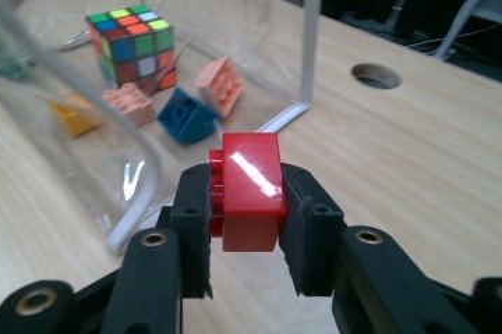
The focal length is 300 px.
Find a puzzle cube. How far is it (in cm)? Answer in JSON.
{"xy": [131, 34], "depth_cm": 23.5}
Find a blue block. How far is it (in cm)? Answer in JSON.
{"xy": [187, 118], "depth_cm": 22.8}
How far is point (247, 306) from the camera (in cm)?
15.9
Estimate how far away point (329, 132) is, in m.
0.252
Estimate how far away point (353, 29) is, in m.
0.386
